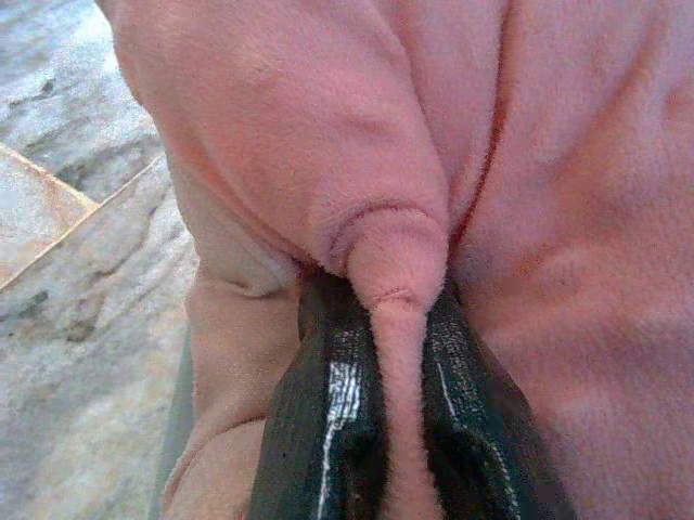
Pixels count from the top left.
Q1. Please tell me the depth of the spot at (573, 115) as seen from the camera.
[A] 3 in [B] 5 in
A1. [A] 3 in

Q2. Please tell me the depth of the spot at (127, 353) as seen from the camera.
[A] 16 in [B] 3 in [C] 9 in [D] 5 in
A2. [A] 16 in

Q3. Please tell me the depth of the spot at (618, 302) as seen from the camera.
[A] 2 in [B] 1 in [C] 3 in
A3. [C] 3 in

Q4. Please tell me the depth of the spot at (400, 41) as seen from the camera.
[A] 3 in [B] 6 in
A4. [A] 3 in

